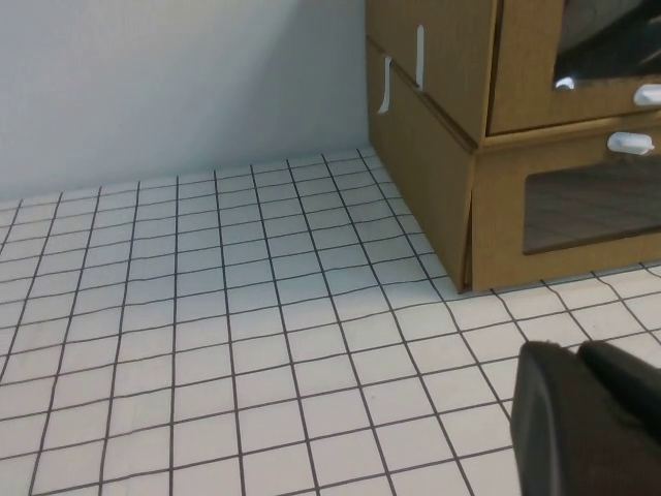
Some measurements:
**Question:** How far away does the wooden cabinet @ 522,62 sit from the point where this was shot (inches)? Number only.
**Answer:** 16.5

**Question:** Point to the grey wall, then give the depth in inches.
**Answer:** 177,84, 28.7 inches

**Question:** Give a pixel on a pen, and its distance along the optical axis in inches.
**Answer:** not in this picture

**Question:** Estimate the camera's range to point 36,463. Give it in inches. Number only.
**Answer:** 17.2

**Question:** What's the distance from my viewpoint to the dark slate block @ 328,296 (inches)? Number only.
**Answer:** no dark slate block visible

